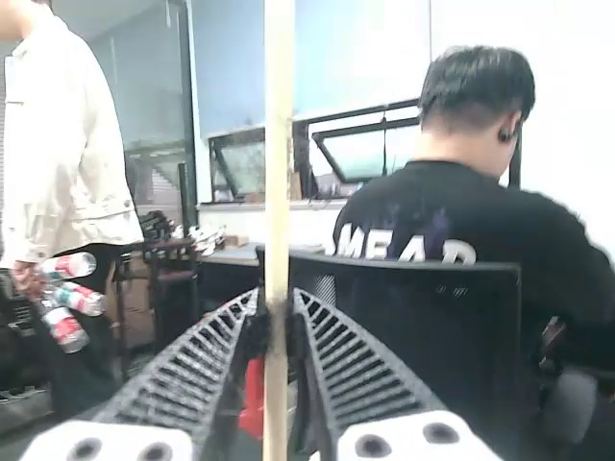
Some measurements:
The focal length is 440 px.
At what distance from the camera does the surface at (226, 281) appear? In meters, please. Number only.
1.93
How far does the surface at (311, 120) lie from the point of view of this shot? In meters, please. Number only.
2.30
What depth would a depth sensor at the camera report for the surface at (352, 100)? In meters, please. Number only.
2.17
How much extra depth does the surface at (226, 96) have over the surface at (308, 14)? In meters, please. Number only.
0.40
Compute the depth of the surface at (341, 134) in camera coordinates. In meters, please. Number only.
2.22
